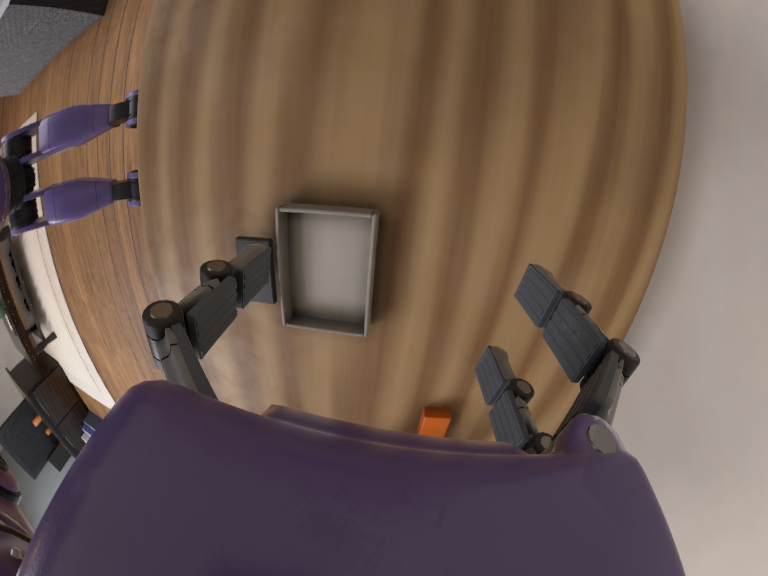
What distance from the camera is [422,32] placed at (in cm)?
13.7

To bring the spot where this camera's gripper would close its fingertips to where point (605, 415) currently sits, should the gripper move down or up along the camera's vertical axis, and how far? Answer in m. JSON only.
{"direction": "down", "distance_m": 0.027}

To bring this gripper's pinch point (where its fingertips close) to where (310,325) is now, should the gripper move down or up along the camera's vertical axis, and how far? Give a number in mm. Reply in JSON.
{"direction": "down", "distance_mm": 27}

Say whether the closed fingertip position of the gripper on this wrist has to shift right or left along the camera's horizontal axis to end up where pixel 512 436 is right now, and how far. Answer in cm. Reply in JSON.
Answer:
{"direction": "right", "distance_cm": 5.5}

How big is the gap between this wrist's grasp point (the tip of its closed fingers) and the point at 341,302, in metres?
0.089

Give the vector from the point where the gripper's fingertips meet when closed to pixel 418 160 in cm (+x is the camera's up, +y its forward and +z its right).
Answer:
(8.8, 3.1, 2.0)

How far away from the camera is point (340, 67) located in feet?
0.499

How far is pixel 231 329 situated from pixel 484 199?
9.89 inches

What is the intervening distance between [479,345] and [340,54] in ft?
0.825

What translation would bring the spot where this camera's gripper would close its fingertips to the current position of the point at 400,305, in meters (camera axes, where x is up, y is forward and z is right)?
(-0.010, 0.081, 0.010)

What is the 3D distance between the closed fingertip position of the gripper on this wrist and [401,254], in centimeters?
6.9

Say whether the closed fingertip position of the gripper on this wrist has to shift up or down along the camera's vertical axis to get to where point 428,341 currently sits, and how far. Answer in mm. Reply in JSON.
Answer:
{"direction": "down", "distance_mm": 42}

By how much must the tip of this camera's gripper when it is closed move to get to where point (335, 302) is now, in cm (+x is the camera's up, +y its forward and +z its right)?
(-0.8, 8.1, -4.1)

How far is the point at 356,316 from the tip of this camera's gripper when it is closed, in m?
0.091

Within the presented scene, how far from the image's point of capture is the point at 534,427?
0.109 metres

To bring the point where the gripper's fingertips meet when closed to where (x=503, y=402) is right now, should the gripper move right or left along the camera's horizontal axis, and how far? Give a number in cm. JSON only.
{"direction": "right", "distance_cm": 5.6}

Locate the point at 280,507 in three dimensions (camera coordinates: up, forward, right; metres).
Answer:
(-0.020, 0.020, -0.010)

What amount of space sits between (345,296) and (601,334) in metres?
0.178

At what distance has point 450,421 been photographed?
288mm

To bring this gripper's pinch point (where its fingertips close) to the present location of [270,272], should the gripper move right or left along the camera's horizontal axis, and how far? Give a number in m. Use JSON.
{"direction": "left", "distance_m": 0.085}
